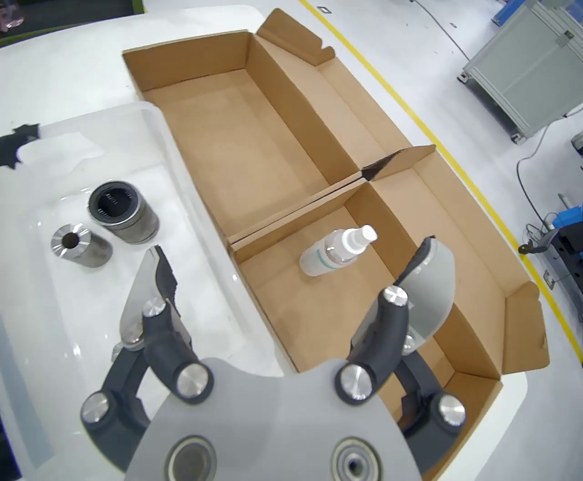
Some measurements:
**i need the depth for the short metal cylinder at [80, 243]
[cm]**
21.6 cm

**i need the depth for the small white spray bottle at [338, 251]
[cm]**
21.4 cm

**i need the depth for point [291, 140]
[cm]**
37.9 cm

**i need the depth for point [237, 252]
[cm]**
23.7 cm

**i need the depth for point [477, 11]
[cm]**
303.3 cm

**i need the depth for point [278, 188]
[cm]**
34.2 cm

